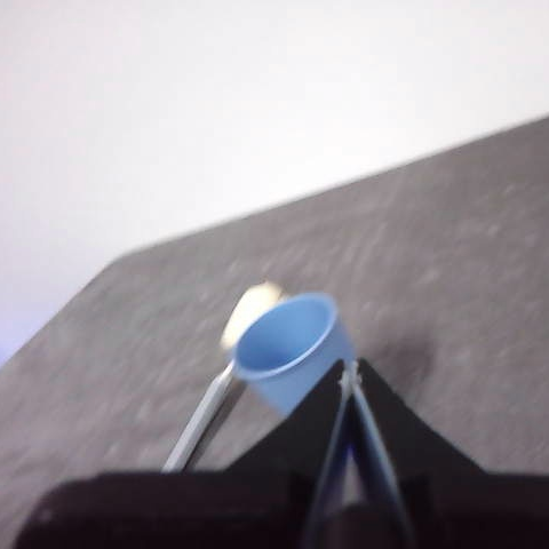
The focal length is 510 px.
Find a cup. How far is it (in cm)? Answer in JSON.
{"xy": [289, 348], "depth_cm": 40.5}
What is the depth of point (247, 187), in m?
0.903
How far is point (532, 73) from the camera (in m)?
0.689
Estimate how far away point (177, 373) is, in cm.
59.7
